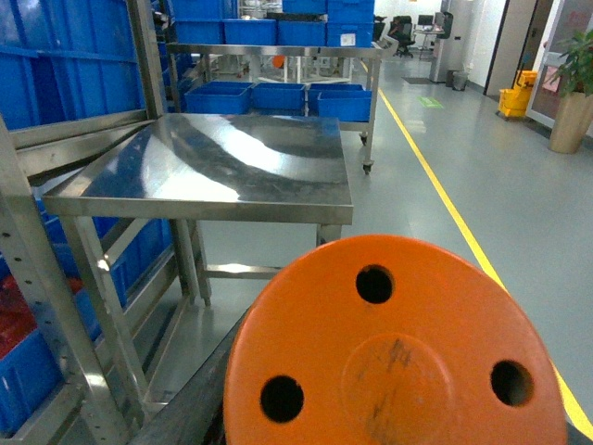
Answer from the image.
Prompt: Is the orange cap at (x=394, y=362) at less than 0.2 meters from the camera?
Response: Yes

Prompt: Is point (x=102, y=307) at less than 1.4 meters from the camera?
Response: Yes

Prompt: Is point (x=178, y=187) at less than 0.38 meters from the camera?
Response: No

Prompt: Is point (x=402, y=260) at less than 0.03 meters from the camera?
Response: No

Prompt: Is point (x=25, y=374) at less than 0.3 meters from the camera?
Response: No

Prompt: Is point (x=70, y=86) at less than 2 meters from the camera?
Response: Yes

